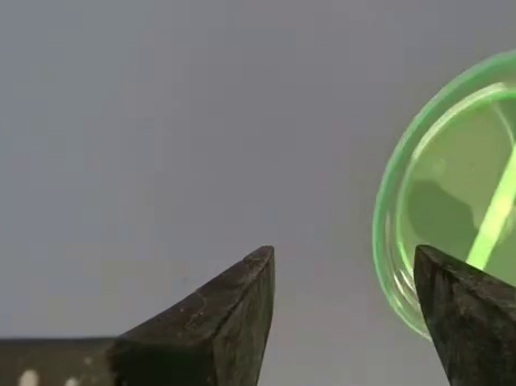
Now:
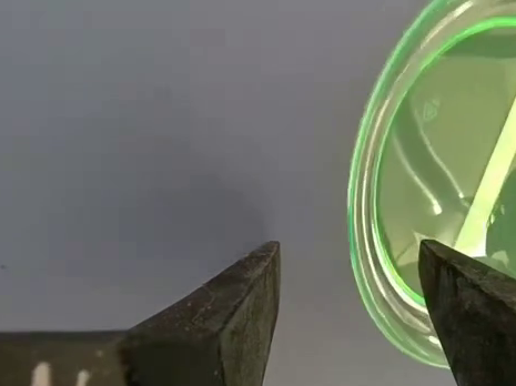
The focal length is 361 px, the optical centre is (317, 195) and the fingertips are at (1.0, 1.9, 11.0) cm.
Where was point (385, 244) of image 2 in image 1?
[406, 254]
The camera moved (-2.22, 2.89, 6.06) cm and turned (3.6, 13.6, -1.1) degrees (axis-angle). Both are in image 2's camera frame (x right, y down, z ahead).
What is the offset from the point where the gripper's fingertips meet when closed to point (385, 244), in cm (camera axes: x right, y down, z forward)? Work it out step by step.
Match in image 1: (406, 254)
Lens distortion: small
With the camera's turn undone = (406, 254) rotated by (-3.6, -13.6, 1.1) degrees = (318, 276)
Shift in x = 318 - 385 = -67 px
Pixels from centre = 318 - 317 = 1 px
Depth = (focal length × move right - pixels from centre × move ahead) / shift = (361 × (-2.22) - 1 × 6.06) / (-67) = (-801.42 - 6.06) / (-67) = -807.48 / (-67) = 12.1 cm
Right of the camera = (x - centre x) × depth / focal length = (385 - 317) × 12.1 / 361 = 2.3 cm
Down from the camera = (y - centre y) × depth / focal length = (244 - 195) × 12.1 / 361 = 1.6 cm
From the fingertips = (right, down, depth) - fingertips = (2.3, 1.6, 12.1) - (1.0, 1.9, 11.0) = (1.3, -0.3, 1.1) cm
Between the fingers? maybe
